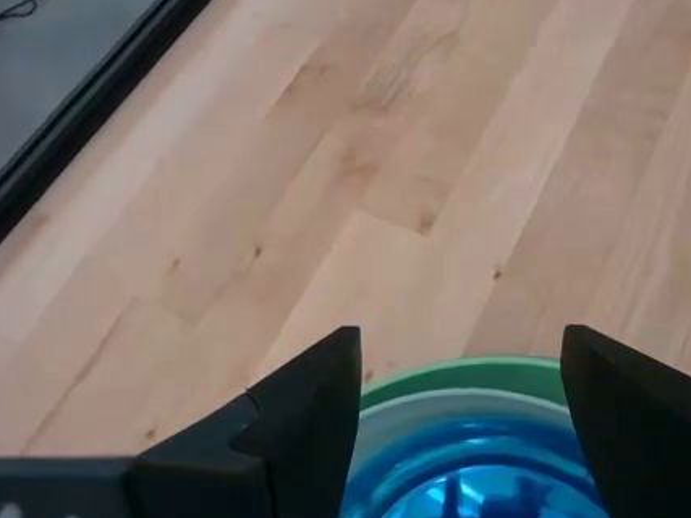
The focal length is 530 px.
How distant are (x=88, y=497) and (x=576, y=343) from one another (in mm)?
82

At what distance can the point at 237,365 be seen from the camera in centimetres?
29.0

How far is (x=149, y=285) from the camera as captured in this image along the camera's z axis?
327 mm

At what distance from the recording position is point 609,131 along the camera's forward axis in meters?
0.290

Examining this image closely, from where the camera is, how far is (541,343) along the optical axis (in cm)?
25.0

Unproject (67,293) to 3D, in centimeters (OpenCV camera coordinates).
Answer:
(-16.7, 2.1, 34.0)

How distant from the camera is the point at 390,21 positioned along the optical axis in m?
0.374

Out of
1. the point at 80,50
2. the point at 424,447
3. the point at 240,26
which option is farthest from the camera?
the point at 80,50

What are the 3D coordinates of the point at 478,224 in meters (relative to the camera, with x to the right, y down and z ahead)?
(0.075, -0.019, 0.287)

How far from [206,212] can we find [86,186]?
9.6 cm

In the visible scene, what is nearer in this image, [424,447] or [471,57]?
[424,447]

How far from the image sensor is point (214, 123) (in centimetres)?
37.3

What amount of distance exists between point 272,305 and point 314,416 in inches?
9.00

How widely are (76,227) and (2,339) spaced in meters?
0.079

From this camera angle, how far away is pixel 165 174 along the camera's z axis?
0.363 m

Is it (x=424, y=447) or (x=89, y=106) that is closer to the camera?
(x=424, y=447)

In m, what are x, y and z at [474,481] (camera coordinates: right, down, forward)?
(0.052, 0.089, 0.204)

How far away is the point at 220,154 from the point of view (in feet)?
1.175

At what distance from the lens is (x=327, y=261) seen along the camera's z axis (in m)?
0.302

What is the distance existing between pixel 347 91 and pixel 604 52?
16.8cm

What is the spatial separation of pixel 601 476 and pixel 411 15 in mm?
356

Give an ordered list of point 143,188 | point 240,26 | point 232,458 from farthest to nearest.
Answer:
point 240,26
point 143,188
point 232,458

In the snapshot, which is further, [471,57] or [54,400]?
[471,57]
